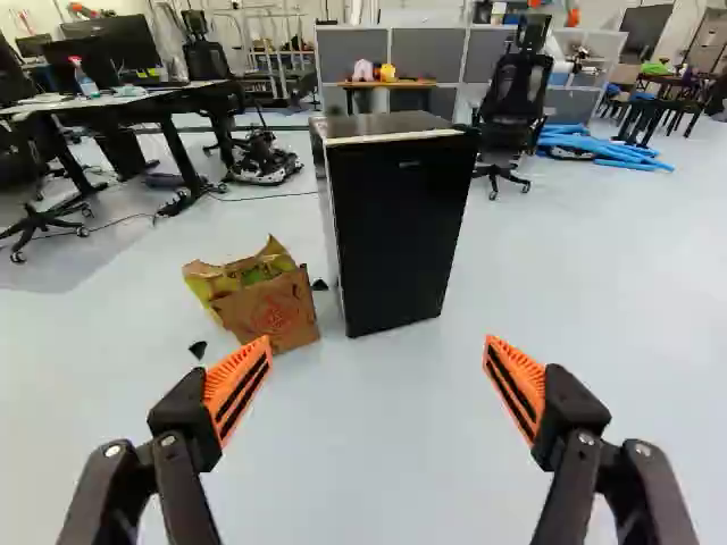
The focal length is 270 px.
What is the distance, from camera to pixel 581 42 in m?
2.827

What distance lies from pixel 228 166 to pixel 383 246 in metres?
2.427

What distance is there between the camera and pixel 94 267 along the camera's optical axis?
159.0cm

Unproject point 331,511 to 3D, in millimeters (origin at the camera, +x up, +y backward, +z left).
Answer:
(-630, -743, 121)

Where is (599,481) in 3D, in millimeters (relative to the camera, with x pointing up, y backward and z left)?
(-79, -105, -89)

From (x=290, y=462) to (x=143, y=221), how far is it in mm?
2148

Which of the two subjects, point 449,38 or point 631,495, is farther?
point 449,38

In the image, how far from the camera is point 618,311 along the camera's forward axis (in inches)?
51.61

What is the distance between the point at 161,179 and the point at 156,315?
76.73 inches

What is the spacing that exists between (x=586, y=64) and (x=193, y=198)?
362.4cm

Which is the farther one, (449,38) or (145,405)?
(449,38)

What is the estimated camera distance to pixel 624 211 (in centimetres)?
211.2

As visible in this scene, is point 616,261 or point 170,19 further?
point 170,19

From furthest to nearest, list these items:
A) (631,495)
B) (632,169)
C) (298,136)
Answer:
(298,136)
(632,169)
(631,495)

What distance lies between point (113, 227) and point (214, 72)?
153.6 centimetres

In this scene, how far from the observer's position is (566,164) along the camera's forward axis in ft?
9.685

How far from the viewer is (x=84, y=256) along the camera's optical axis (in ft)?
5.508

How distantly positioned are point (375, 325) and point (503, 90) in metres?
1.995

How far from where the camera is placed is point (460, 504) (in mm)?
754

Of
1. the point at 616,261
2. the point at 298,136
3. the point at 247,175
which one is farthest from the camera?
the point at 298,136

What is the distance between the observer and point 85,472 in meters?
0.091

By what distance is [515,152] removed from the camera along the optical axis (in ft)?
7.549

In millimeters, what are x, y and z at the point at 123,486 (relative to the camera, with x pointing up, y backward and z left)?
(-74, -96, 92)
